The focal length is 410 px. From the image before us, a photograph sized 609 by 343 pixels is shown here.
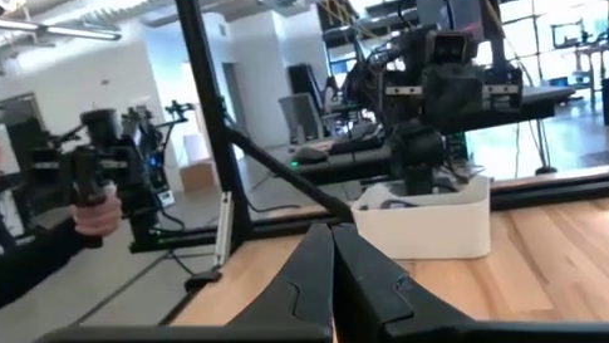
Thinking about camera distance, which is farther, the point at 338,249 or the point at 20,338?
the point at 20,338

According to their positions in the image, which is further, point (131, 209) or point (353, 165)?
point (353, 165)

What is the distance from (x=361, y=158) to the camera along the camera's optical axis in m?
1.086

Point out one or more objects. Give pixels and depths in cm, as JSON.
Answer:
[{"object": "tray", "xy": [428, 220], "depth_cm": 56.7}]

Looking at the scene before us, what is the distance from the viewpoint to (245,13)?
533.2 cm

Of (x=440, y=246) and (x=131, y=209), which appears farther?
(x=131, y=209)

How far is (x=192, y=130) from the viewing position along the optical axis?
523.9 centimetres

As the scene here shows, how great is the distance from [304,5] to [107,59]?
2587mm

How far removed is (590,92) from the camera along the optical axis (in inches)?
183.83

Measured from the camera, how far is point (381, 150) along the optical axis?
1127 mm

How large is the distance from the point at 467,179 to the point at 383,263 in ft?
2.093

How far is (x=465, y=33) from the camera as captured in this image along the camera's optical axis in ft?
1.797

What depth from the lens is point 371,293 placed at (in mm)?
69

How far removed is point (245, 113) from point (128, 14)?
1.862m

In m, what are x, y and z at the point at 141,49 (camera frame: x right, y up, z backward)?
(-2.006, 1.496, -4.917)

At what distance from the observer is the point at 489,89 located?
0.547 metres

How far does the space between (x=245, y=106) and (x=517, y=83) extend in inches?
201.43

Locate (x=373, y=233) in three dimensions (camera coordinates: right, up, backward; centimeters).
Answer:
(10.1, -9.0, -60.2)
